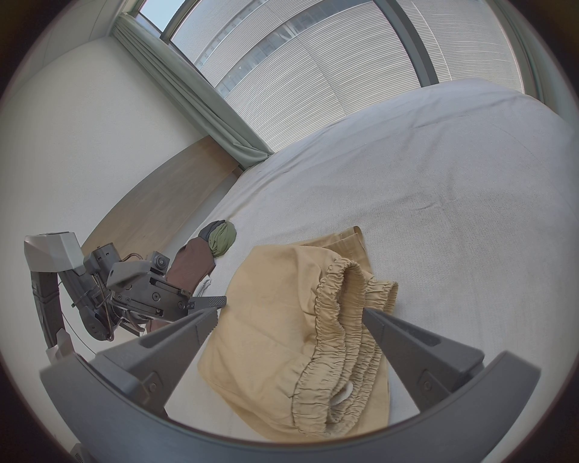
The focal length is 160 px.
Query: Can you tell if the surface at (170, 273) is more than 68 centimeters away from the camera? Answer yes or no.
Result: No.
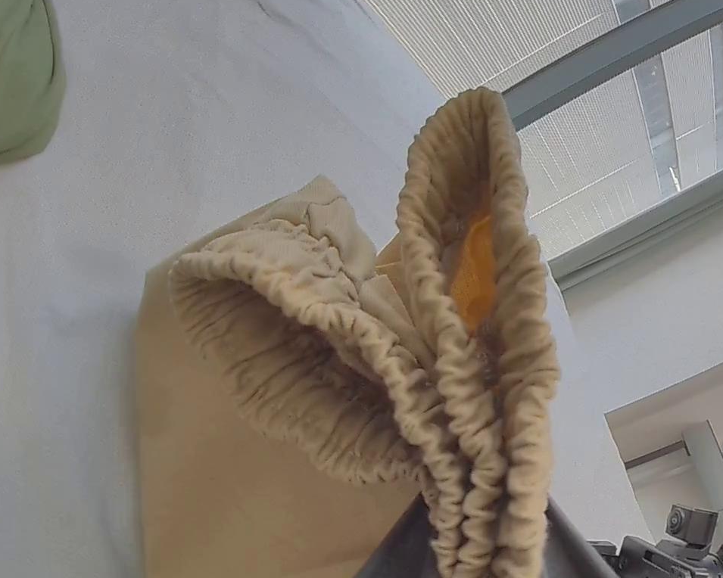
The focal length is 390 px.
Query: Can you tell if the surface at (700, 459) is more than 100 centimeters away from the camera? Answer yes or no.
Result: Yes.
